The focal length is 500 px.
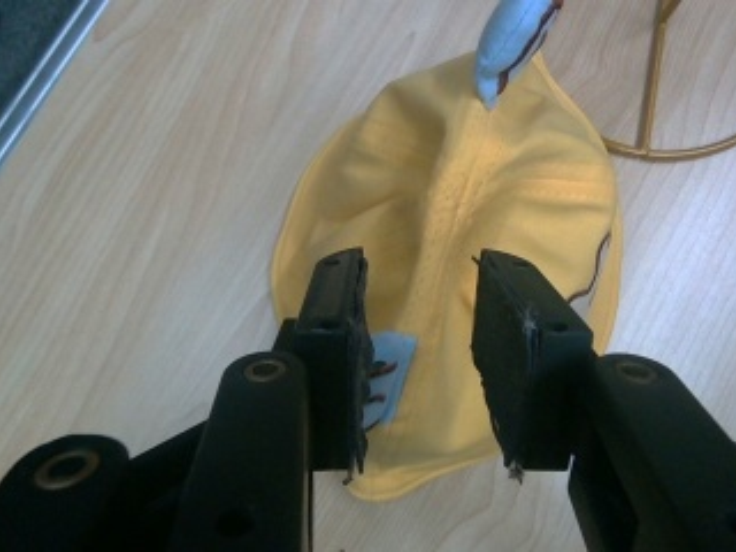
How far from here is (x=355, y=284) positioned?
0.095 meters

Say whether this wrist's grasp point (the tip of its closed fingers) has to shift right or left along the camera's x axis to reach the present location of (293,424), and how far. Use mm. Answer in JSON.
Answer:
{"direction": "left", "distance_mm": 20}

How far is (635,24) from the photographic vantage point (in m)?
0.280

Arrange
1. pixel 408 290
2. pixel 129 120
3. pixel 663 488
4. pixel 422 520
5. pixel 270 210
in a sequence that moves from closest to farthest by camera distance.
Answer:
pixel 663 488
pixel 408 290
pixel 422 520
pixel 270 210
pixel 129 120

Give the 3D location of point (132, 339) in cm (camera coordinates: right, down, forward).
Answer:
(-13.9, 3.7, 29.6)

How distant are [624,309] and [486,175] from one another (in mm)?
145

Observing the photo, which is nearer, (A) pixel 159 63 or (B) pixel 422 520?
(B) pixel 422 520

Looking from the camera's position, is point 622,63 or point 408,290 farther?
point 622,63

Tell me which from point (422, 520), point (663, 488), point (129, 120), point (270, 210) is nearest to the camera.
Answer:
point (663, 488)

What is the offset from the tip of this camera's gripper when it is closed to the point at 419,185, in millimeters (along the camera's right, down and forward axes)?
(8, -41, 69)

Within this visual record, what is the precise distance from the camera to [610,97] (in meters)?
0.276

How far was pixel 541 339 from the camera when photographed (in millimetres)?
75

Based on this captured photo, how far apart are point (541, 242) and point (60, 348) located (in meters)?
0.283

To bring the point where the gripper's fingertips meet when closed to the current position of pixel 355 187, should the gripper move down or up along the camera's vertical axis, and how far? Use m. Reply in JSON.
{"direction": "up", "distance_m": 0.044}

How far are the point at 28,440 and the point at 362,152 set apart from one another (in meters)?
0.264

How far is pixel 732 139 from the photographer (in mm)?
263

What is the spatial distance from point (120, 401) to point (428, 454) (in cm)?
19.5

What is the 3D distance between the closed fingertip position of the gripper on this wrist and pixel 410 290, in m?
0.045

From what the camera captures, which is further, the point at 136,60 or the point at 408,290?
the point at 136,60

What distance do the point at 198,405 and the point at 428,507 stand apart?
13.9 centimetres

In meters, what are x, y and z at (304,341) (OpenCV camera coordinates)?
(-0.010, 0.010, 0.078)

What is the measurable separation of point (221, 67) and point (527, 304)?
0.953ft

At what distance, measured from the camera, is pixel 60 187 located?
31.6 centimetres

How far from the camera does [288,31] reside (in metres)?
0.309

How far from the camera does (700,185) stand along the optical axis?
26.5 centimetres

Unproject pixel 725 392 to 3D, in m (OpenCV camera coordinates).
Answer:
(0.183, 0.060, 0.251)

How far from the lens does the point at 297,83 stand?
30.4 centimetres
